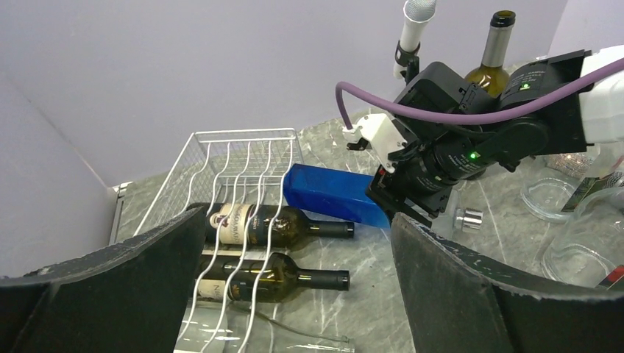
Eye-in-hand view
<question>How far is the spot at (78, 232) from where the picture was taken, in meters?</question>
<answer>The depth is 0.608 meters.</answer>
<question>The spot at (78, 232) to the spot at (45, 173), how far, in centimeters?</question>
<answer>My estimate is 12.2 centimeters.</answer>
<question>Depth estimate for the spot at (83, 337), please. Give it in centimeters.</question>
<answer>Looks like 6.2 centimeters.</answer>
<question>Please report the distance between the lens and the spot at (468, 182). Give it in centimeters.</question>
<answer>Roughly 60.2 centimeters.</answer>
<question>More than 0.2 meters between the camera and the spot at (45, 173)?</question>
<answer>yep</answer>
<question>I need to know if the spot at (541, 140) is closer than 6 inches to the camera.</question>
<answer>nope</answer>
